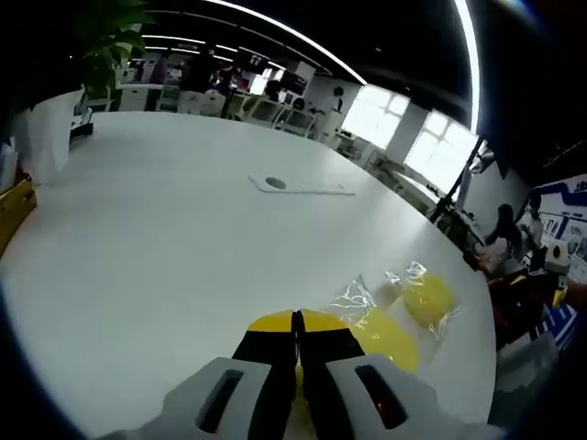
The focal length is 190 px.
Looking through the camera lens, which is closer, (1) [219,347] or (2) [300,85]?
(1) [219,347]

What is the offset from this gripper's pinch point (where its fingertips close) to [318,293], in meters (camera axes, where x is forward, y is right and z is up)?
(0.061, 0.024, -0.024)

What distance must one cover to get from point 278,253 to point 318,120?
3.563 meters

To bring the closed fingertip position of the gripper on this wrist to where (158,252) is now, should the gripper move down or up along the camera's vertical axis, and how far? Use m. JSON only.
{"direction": "up", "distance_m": 0.021}

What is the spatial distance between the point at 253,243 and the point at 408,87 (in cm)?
510.1

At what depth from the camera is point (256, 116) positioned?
7.265 feet

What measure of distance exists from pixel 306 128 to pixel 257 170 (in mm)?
3006

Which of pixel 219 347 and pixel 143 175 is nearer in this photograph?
pixel 219 347

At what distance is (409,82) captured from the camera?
2945 mm

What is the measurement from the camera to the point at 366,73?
384.0 centimetres

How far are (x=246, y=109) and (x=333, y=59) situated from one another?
10.245 feet

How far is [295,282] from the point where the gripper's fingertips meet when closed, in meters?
0.063

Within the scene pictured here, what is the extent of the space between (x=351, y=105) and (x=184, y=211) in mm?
5962

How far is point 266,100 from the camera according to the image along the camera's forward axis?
1.988 meters

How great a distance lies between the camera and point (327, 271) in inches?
8.59

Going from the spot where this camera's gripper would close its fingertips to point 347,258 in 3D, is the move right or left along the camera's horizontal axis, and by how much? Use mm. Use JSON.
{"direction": "right", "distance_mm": 70}

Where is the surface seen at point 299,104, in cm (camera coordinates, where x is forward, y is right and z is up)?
(266.4, 3.7, 182.0)

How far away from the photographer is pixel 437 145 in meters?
3.505

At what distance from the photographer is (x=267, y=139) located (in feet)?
2.105

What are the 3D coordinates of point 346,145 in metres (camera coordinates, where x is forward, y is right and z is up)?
(4.522, 1.234, 1.877)

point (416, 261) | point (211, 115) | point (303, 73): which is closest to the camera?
point (416, 261)

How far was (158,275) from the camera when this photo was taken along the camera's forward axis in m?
0.126

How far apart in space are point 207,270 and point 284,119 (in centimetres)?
308.5

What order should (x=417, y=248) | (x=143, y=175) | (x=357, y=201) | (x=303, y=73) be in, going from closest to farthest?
(x=143, y=175) → (x=417, y=248) → (x=357, y=201) → (x=303, y=73)

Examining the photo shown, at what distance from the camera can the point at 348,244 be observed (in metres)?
0.285

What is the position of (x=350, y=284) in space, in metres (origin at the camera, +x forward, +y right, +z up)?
(0.214, 0.063, -0.076)

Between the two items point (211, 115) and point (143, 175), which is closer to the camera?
point (143, 175)
